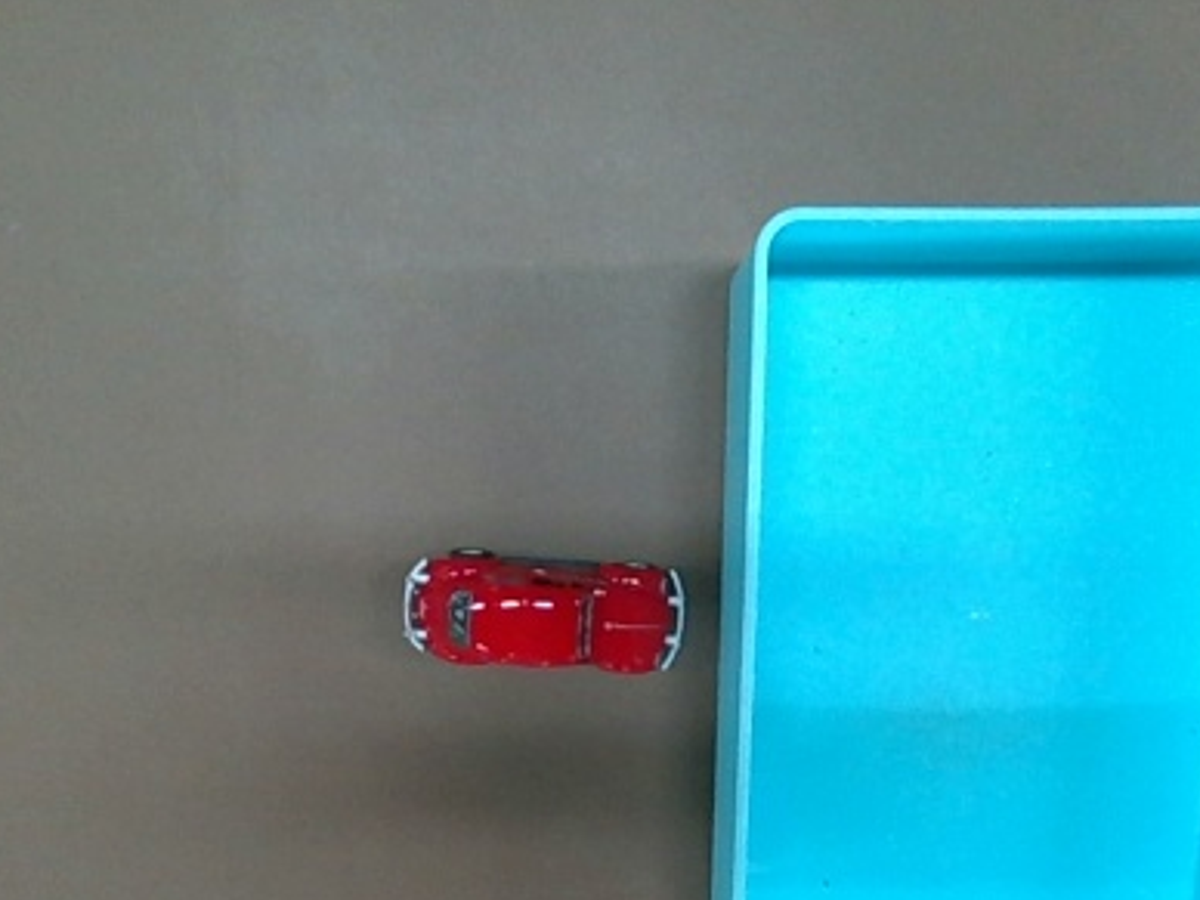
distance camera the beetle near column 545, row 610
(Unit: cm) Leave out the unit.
47.3
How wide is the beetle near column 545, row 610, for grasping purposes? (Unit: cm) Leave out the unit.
4.5
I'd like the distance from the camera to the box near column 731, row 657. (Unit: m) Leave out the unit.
0.471
